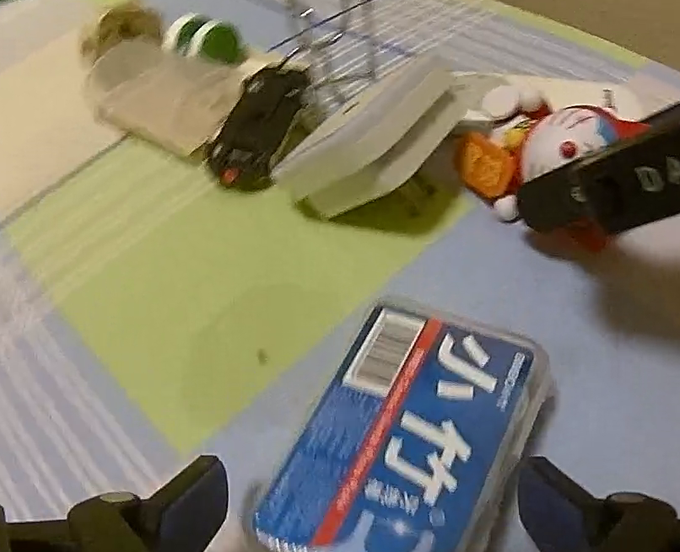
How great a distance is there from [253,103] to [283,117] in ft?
0.057

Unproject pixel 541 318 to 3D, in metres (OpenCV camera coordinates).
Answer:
(0.068, 0.014, 0.207)

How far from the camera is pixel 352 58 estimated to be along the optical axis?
1.098ft

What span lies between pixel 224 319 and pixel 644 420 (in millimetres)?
147

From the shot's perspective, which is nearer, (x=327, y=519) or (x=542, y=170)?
(x=327, y=519)

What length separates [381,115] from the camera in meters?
0.208

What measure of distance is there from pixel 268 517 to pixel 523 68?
266 mm

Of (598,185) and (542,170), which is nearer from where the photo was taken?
(598,185)

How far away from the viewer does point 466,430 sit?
0.142 m

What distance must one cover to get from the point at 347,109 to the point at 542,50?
151 mm

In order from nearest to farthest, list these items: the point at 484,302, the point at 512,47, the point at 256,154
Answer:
the point at 484,302, the point at 256,154, the point at 512,47

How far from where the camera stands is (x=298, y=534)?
13.0 cm

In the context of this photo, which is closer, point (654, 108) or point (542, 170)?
point (542, 170)

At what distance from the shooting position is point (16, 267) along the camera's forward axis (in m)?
0.258

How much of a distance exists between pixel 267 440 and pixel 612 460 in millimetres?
106

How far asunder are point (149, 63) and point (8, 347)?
17.3cm

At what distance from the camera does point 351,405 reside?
150 millimetres

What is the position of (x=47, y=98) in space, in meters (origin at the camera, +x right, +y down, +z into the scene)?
(-0.183, -0.113, 0.356)

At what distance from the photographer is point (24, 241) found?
0.269m

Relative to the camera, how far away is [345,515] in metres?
0.131

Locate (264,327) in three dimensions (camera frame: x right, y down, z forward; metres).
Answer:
(-0.026, 0.018, 0.219)

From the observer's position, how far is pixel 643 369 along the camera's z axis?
188 mm

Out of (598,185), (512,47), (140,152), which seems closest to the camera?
(598,185)
